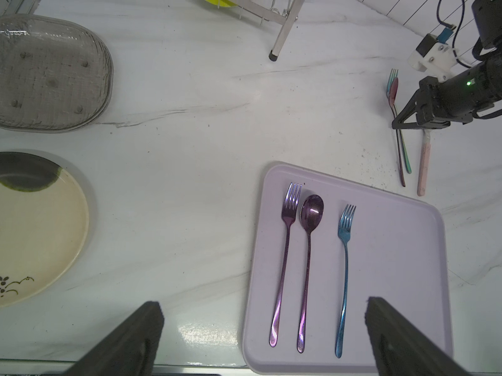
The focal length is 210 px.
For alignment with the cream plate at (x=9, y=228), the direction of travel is left.
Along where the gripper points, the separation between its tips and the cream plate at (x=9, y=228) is 0.122m.
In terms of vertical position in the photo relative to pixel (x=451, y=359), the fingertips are further up.
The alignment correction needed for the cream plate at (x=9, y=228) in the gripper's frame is 0.261m to the left and 0.051m down.
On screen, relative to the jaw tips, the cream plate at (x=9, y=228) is higher.
